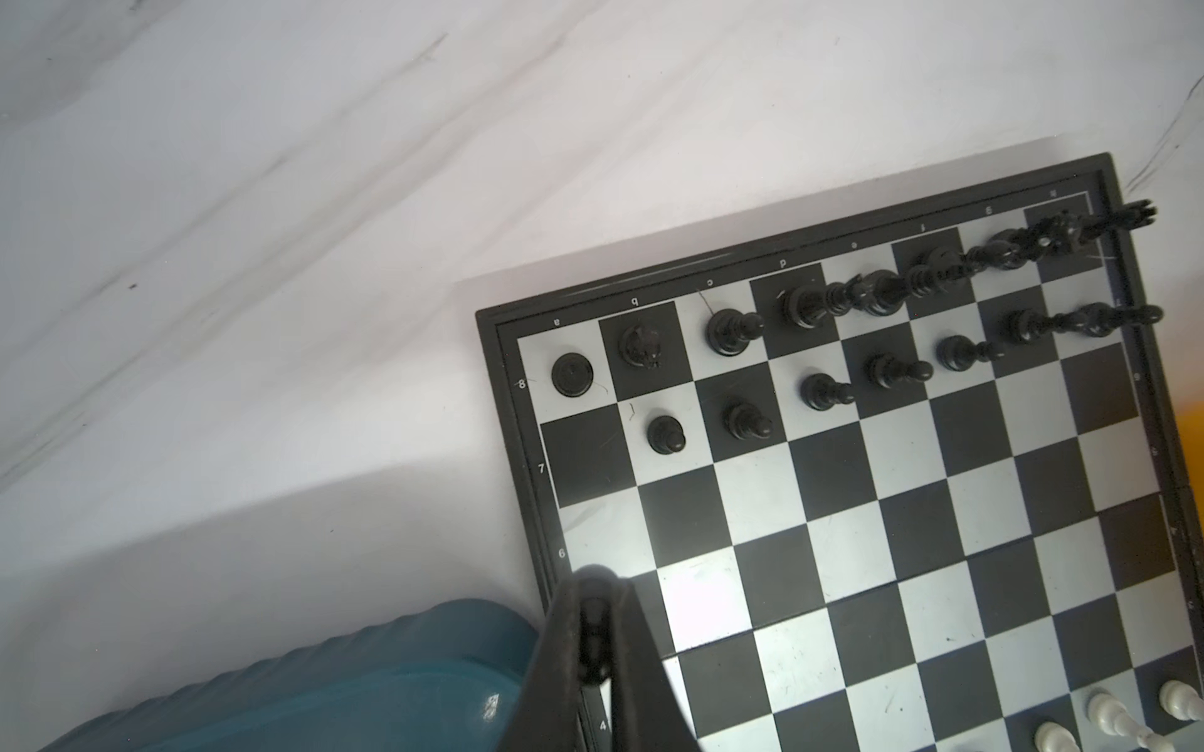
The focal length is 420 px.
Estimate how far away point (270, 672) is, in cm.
17.1
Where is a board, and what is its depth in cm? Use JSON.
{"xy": [913, 570], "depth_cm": 19.6}
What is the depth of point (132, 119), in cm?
19.4
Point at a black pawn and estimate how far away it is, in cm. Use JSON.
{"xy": [821, 390], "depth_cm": 18.4}
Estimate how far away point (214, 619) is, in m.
0.19
